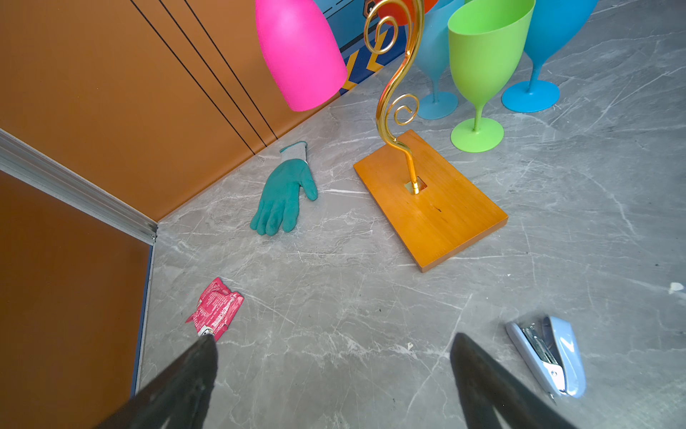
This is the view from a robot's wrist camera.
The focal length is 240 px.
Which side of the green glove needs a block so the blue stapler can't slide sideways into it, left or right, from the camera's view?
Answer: right
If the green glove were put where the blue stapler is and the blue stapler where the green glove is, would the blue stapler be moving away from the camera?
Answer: yes
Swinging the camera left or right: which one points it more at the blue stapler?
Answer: right
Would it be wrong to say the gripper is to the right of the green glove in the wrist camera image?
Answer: no
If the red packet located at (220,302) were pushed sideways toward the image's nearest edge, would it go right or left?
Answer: left
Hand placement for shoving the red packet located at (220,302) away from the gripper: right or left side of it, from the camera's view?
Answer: right
